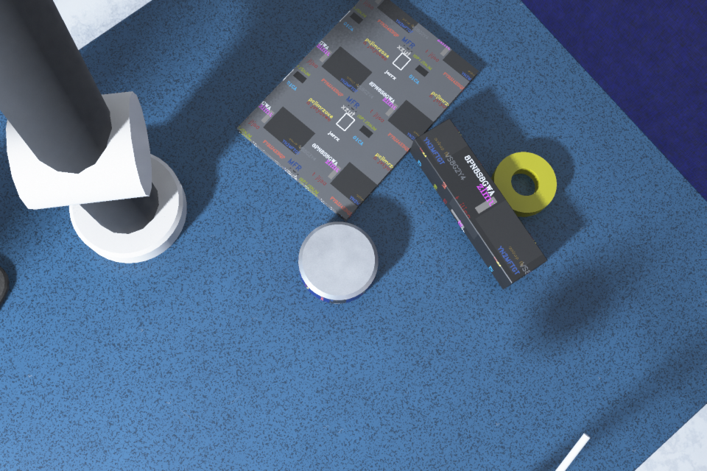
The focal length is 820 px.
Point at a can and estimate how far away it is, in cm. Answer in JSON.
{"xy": [338, 262], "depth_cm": 86.5}
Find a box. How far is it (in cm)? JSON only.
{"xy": [476, 204], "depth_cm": 88.0}
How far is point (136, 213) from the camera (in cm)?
81.5
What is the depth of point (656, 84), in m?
1.45
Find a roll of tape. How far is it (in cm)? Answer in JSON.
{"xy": [536, 173], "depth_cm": 91.5}
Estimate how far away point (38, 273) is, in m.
0.88
